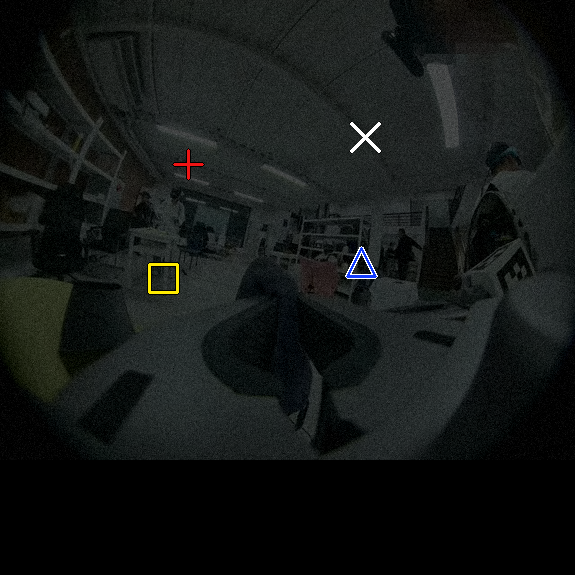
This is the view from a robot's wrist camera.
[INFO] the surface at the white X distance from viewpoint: 191 cm
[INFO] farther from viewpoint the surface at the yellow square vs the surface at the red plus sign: The surface at the red plus sign
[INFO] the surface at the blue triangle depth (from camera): 318 cm
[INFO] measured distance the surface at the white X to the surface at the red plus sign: 497 cm
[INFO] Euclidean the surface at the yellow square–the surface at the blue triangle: 397 cm
